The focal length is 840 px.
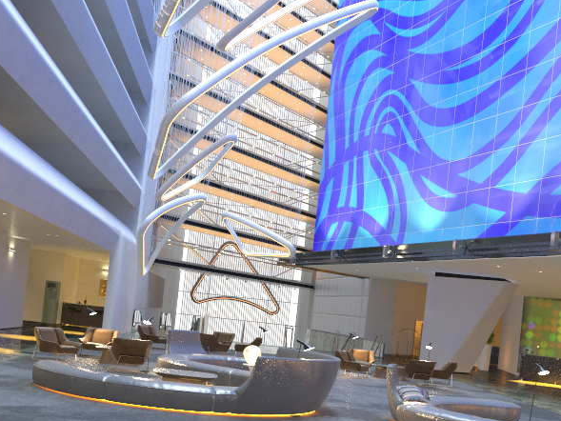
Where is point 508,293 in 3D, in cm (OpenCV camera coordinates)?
(943, 348, 3545)

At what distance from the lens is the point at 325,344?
5695 centimetres

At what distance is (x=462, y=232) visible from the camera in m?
31.2

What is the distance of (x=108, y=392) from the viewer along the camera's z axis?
12.8 metres

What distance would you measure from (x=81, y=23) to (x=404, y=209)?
1689 cm

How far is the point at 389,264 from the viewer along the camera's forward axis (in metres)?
36.1

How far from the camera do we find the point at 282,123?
191 ft

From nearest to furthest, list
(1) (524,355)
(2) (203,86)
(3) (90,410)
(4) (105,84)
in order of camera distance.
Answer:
(3) (90,410) < (2) (203,86) < (4) (105,84) < (1) (524,355)

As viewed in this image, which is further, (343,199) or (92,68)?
(343,199)

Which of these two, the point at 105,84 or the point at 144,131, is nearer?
the point at 105,84

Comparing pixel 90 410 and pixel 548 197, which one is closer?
pixel 90 410

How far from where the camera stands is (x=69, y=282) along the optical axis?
4253cm

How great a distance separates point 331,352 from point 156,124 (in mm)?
17762

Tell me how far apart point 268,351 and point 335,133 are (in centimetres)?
1321

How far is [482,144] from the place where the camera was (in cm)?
3094

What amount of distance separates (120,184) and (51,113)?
1305cm

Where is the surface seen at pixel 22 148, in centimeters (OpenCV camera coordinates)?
(-584, -141, 1906)

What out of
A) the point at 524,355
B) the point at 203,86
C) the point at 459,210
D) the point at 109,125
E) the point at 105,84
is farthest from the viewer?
the point at 109,125

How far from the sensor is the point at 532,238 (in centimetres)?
2476

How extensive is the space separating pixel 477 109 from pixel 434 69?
13.4 ft

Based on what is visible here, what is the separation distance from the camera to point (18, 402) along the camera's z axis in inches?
465

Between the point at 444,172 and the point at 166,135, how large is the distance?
452 inches

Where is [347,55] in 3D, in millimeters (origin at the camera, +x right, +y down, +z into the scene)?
(3304, -7688, 43675)
